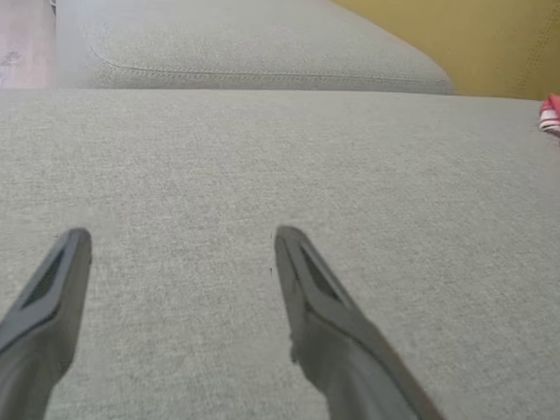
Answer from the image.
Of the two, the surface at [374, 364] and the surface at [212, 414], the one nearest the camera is the surface at [374, 364].
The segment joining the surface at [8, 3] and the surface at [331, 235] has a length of 2096 mm.
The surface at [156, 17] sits 612 mm from the camera.
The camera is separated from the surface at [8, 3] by 1746 mm.
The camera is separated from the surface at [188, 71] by 538 mm.
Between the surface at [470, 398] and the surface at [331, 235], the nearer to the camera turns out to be the surface at [470, 398].
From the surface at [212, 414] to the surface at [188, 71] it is 463 mm.
